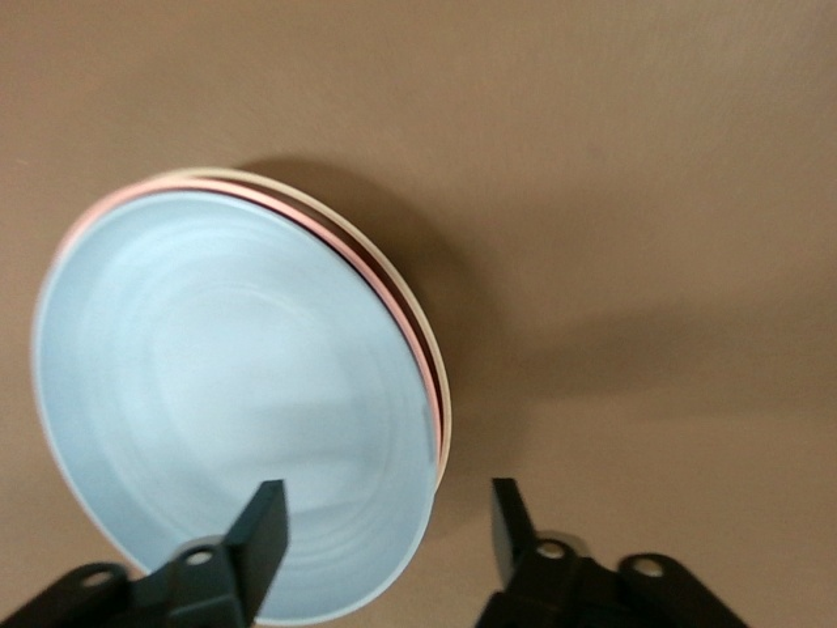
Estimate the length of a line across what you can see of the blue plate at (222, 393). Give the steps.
True size ≈ 18.9 cm
Opposite edges: (71, 242), (399, 571)
Size in pixels = sqrt((399 - 71)^2 + (571 - 242)^2) = 465 px
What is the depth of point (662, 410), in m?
0.21
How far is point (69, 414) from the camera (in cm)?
23.7
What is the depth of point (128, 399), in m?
0.25
